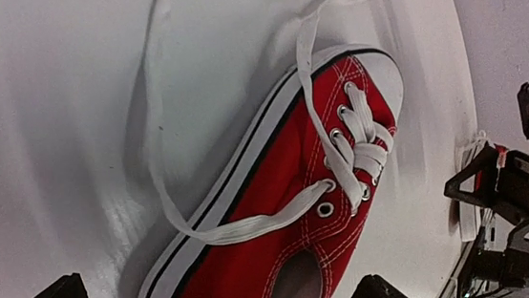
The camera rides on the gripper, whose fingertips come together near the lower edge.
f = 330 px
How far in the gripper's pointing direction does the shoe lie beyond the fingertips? 0.9 inches
